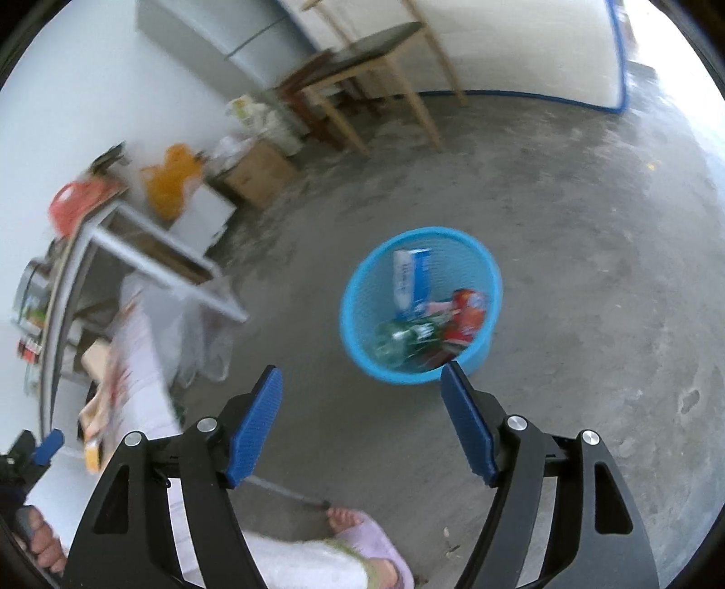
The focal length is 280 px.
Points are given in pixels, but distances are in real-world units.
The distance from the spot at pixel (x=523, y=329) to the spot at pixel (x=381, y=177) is 0.702 meters.
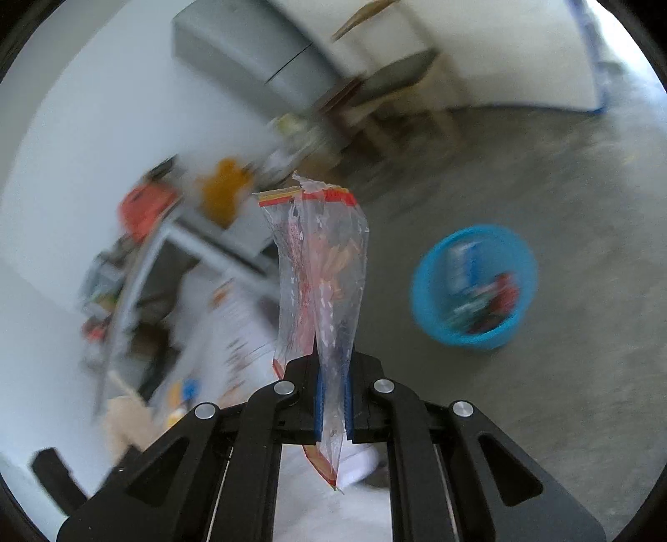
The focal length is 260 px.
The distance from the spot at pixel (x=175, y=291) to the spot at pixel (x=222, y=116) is 1.442 meters.
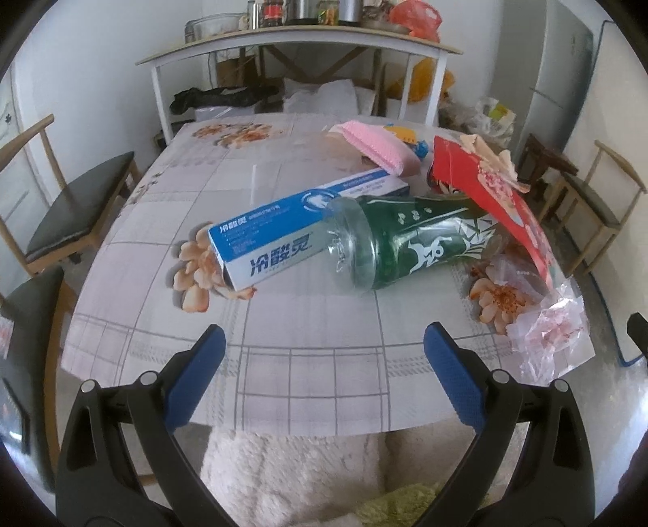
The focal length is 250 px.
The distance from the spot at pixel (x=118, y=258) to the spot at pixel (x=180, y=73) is 1.526 meters.
